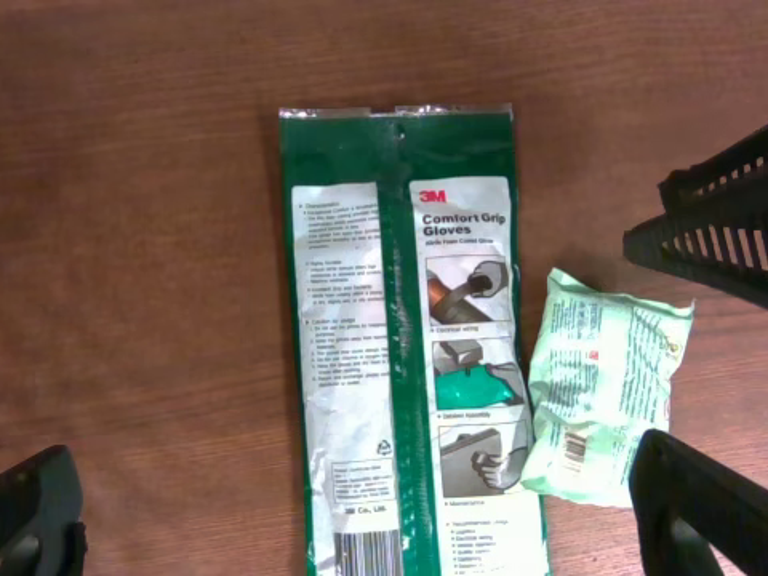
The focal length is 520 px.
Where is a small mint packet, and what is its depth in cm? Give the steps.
Location: (610, 346)
Edge pixels: (575, 502), (621, 294)
Span in pixels = √((621 − 575)² + (502 − 294)²) = 213 px
Physical span ≈ 11.6 cm
Distance = focal length × physical span / span in pixels = 520 × 11.6 / 213 = 28.3 cm
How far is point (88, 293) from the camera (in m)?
0.31
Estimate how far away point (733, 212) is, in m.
0.19
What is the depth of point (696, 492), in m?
0.07
